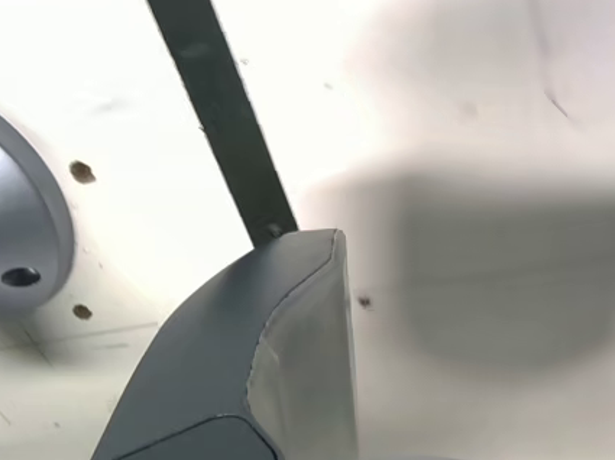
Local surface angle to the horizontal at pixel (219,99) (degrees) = 0
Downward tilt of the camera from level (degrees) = 59
